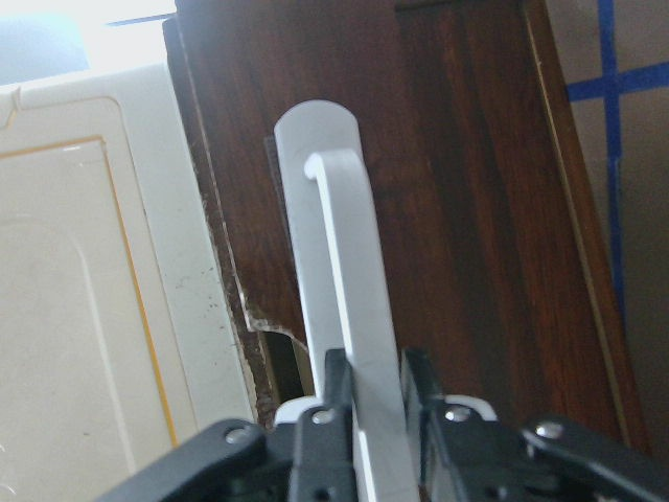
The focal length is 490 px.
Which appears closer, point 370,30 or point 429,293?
point 370,30

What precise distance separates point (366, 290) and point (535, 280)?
0.518 feet

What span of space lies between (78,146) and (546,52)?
9.82 inches

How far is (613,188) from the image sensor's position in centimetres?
25.5

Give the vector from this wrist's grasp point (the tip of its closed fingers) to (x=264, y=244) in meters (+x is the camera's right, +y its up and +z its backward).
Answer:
(-0.039, 0.040, -0.013)

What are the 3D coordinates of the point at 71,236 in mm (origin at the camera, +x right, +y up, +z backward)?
(-132, 6, -238)

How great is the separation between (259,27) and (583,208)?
7.73 inches

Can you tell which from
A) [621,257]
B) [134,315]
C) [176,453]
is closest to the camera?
[176,453]

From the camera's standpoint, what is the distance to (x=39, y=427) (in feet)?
0.771

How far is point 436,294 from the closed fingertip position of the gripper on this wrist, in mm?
104

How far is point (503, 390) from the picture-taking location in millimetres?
259

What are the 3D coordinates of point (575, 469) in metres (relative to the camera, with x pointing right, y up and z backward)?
(0.045, -0.043, -0.095)

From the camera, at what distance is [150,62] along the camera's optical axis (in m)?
0.246

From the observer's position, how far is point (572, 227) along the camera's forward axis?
0.267 metres

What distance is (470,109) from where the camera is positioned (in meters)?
0.262

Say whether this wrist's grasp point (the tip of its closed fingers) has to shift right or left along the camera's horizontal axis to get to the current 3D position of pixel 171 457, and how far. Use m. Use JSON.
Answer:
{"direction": "left", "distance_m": 0.045}

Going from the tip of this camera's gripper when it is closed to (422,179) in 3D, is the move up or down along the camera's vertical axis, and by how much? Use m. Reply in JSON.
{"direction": "up", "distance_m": 0.064}

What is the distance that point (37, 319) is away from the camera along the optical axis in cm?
23.5

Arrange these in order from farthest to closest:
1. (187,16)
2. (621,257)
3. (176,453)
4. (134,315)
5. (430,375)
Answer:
(621,257) > (134,315) > (187,16) > (430,375) > (176,453)

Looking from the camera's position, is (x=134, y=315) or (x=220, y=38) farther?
(x=134, y=315)

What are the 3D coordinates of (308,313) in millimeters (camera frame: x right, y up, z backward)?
(-11, -21, -157)

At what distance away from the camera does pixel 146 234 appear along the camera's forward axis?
0.793 ft

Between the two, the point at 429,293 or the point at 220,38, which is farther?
the point at 429,293

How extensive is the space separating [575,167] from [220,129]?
197 millimetres

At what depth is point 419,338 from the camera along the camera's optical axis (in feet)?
0.831

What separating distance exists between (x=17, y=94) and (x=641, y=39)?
293 mm

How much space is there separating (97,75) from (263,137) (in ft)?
0.422
